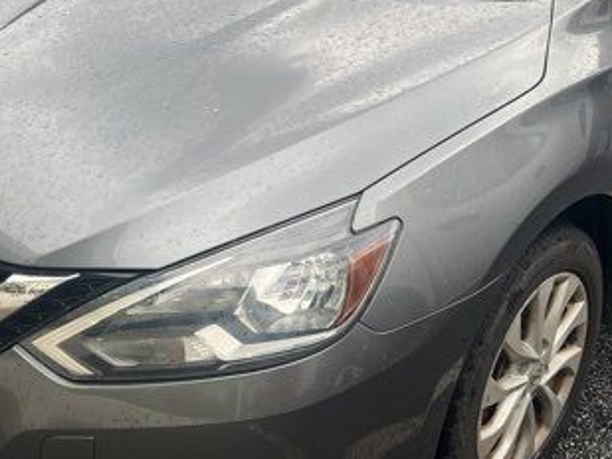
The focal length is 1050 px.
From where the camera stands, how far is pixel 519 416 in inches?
94.9

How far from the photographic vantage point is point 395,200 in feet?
6.38

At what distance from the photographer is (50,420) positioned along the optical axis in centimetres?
190

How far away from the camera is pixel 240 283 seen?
187 cm

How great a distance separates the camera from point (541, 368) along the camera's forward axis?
243 centimetres

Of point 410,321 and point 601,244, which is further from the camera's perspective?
point 601,244

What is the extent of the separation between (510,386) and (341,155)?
72 cm

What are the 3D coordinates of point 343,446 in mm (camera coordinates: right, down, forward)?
(70, 391, 1948)

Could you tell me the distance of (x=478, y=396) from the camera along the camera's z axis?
7.21 feet

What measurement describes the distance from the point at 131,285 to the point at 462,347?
65 centimetres

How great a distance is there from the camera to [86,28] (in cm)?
249

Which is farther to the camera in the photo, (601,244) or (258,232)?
(601,244)

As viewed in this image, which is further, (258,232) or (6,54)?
(6,54)

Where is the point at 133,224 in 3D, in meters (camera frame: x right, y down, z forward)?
(-0.30, -0.01, 1.90)

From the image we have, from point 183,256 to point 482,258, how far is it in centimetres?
58

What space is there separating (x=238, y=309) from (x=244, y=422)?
19cm

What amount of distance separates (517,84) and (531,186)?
0.78 ft

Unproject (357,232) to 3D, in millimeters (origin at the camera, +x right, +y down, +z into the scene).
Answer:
(94, 5, 1909)

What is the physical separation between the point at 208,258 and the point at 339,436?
400 mm

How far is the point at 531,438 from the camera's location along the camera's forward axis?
8.22 ft

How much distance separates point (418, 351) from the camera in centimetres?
197
